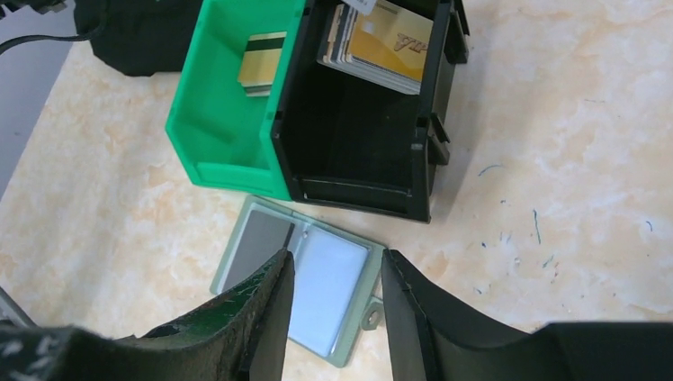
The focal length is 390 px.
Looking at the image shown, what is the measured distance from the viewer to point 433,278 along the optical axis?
29.5 centimetres

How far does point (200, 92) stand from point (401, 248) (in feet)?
0.778

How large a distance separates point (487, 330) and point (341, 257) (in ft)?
0.865

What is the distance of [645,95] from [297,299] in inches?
11.96

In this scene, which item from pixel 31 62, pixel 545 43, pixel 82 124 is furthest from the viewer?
pixel 31 62

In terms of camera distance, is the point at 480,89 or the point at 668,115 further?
the point at 480,89

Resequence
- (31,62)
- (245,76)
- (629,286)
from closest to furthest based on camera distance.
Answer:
(629,286) < (245,76) < (31,62)

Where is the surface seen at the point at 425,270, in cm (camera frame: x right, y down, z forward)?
(6.9, 6.2, 30.0)

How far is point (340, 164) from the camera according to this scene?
1.161 ft

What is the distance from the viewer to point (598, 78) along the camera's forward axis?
0.907 ft

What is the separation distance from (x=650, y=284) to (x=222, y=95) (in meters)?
0.382

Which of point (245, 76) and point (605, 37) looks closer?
point (605, 37)

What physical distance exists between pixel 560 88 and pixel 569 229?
10.6 centimetres

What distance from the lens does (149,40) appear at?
52.5 centimetres

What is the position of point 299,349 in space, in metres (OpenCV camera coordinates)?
(-0.032, 0.137, 0.332)

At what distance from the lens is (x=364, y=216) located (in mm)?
334

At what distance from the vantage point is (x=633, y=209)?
247 mm

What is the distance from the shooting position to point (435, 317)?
0.262 feet

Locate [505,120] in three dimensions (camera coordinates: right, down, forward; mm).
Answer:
(132, -55, 300)

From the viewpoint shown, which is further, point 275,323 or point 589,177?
point 589,177

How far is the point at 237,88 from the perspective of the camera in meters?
0.409

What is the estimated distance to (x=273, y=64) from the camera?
1.288ft

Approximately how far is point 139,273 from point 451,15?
410mm
